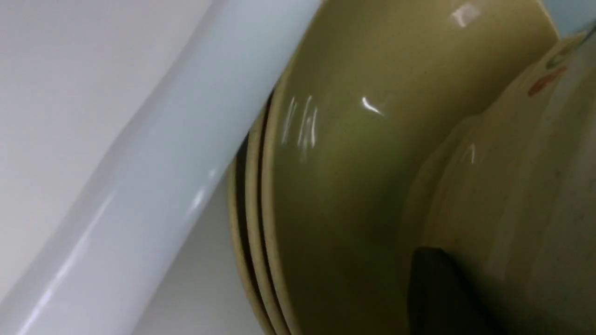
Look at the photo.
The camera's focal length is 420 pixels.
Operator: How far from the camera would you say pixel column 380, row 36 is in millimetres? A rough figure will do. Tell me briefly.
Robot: Its depth is about 210 millimetres.
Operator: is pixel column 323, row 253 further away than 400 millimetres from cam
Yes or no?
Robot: No
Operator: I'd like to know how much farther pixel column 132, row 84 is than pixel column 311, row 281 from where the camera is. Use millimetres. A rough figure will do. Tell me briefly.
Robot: Estimated 31 millimetres.
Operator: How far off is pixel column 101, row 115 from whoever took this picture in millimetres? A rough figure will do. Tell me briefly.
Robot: Somewhere near 214 millimetres.
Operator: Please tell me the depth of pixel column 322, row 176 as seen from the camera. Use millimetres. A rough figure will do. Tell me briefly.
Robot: Maybe 209 millimetres.
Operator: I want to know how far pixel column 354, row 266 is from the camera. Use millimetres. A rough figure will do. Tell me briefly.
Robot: That's 213 millimetres.
